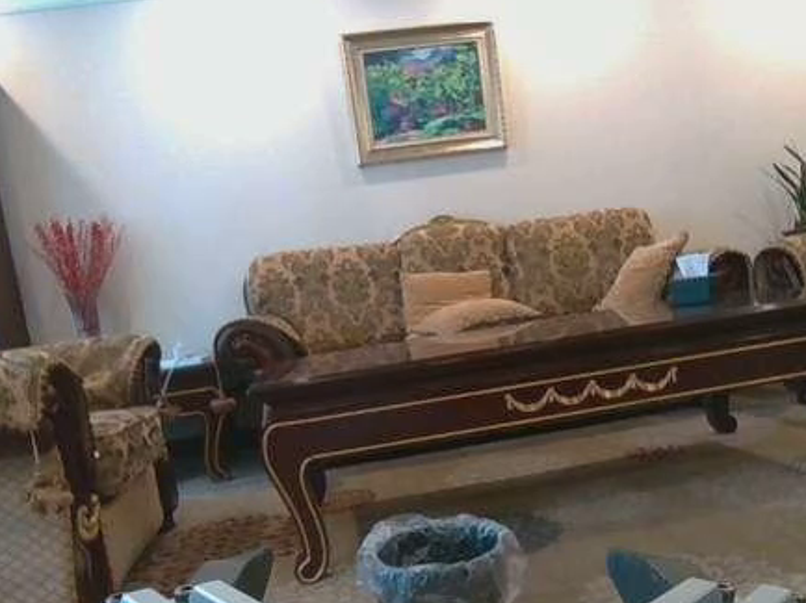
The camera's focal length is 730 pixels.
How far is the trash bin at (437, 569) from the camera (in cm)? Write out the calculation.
True size ≈ 27.3 cm
Endpoints: (357, 569), (524, 569)
Size in pixels = 524 - 357 = 167 px
Distance from the camera = focal length · true size / size in pixels = 730 · 27.3 / 167 = 119.3 cm
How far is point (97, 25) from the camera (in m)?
3.604
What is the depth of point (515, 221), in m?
3.952
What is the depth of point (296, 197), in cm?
380.5
